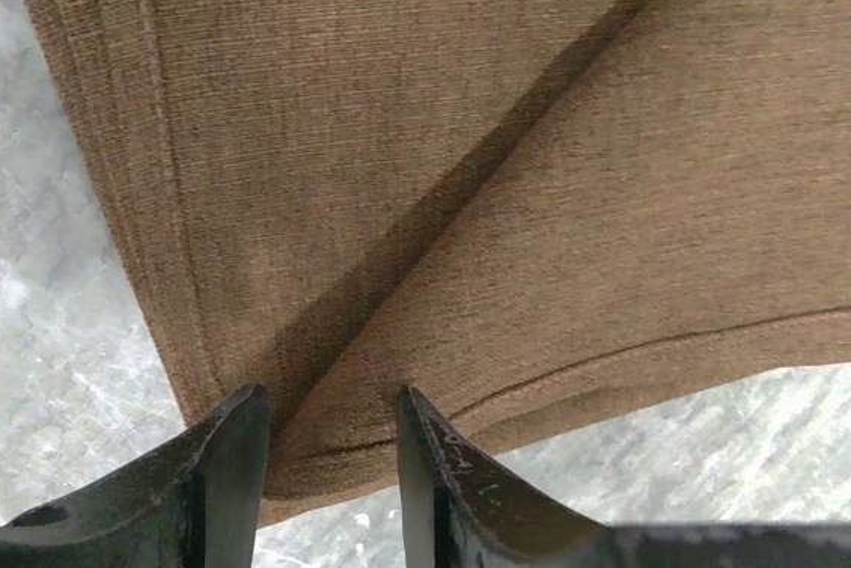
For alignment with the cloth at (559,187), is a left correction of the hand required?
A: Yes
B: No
B
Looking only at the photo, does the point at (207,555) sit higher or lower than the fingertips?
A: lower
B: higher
A
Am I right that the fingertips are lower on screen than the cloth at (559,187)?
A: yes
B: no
A
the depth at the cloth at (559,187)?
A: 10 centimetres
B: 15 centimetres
B
